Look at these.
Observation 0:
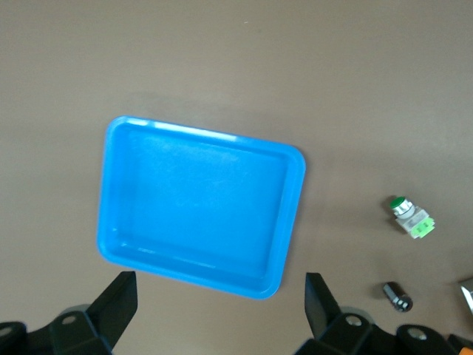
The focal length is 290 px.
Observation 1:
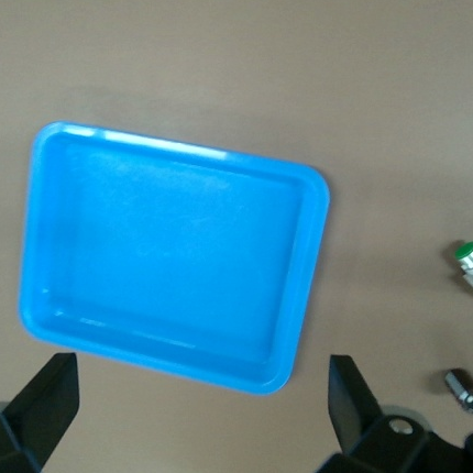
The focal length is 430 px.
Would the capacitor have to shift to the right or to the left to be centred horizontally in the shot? Left.
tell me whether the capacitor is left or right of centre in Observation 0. Right.
